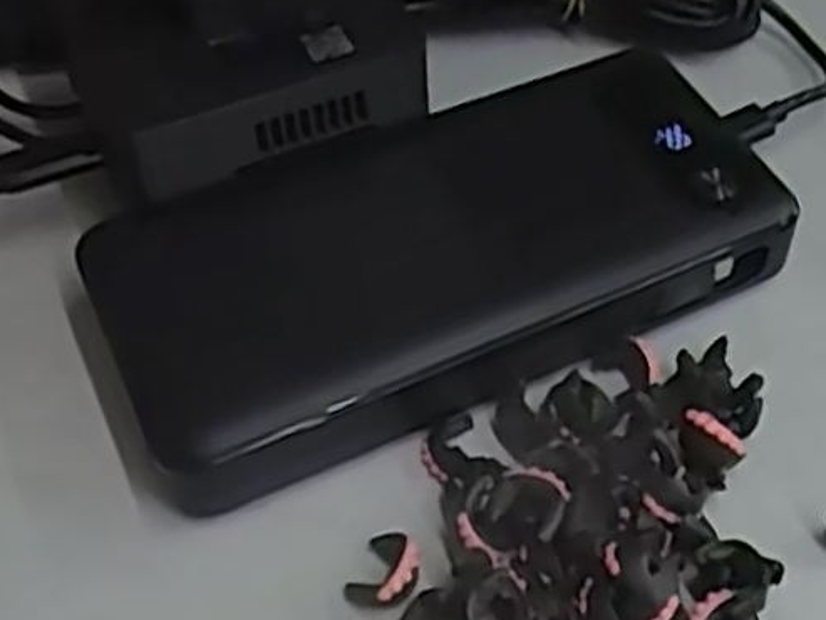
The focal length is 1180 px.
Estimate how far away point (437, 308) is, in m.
0.267
